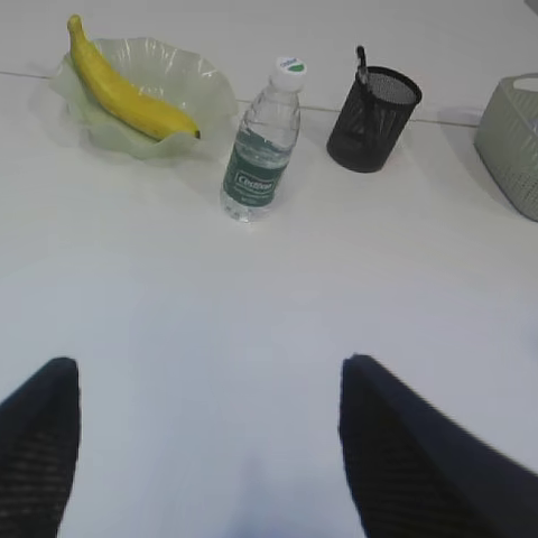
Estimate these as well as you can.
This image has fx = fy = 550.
[request] Seen from behind a backlit sign showing this photo, does the bottle at 266,137 appear to the left or right of the banana?
[reply] left
[request] Tap the bottle at 266,137 on its right side, camera view. Does the bottle at 266,137 end up farther or closer, relative to the banana?
[reply] closer
[request] Which way should the light green basket at 516,140 slide to reach the nearer side edge of the photo, left or right?
[reply] right
[request] In a selfie-style mirrored version of this photo, is the light green basket at 516,140 on the left side?
[reply] yes
